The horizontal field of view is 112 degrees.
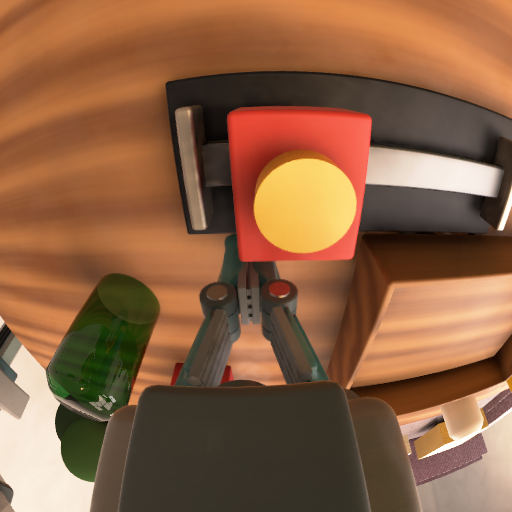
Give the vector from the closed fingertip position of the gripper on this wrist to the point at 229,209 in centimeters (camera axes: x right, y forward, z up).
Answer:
(-1.1, 0.8, 3.1)

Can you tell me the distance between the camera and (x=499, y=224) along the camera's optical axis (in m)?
0.117

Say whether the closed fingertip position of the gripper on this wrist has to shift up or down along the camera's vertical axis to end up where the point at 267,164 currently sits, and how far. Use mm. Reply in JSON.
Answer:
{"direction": "up", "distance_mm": 33}

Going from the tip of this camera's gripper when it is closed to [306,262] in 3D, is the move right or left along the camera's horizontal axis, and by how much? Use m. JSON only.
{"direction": "right", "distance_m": 0.038}

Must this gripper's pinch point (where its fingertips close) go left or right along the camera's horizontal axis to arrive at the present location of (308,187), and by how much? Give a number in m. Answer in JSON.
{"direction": "right", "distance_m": 0.018}

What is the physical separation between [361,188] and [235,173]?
0.138 ft

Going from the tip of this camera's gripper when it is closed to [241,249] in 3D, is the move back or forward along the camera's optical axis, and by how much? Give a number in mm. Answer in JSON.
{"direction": "back", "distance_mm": 40}

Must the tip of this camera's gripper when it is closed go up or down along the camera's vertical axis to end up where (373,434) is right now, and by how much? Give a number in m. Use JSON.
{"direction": "down", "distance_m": 0.032}

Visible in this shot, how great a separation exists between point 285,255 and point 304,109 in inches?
2.05

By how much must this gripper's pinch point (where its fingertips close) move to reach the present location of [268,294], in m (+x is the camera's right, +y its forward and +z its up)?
(0.008, -0.037, -0.010)

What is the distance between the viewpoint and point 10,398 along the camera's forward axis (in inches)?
15.93

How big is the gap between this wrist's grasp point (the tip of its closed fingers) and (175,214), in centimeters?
5.9

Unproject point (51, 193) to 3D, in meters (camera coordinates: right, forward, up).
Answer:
(-0.148, 0.145, 0.045)

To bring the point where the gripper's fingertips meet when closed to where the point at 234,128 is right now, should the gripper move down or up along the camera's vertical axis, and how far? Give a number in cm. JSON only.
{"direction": "up", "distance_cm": 4.3}

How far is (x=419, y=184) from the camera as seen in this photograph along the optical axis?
0.387ft

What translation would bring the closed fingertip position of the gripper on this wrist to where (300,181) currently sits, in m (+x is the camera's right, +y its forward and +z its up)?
(0.016, -0.068, 0.025)

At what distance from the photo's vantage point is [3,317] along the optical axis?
0.245 meters

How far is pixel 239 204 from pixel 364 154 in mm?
44

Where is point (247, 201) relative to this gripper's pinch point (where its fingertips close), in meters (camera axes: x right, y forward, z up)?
(0.001, -0.051, 0.023)

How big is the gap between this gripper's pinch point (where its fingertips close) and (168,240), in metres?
0.064
